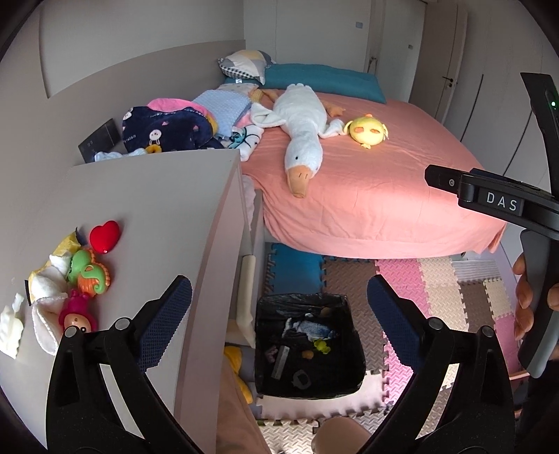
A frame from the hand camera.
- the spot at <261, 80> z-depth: 1422 mm
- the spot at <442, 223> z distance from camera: 807 mm
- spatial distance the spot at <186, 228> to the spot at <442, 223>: 1039 mm
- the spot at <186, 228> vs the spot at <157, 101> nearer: the spot at <186, 228>
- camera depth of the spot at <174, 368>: 137 mm
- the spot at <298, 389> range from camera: 598 mm
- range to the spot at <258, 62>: 1422 mm
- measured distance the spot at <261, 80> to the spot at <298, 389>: 1907 mm
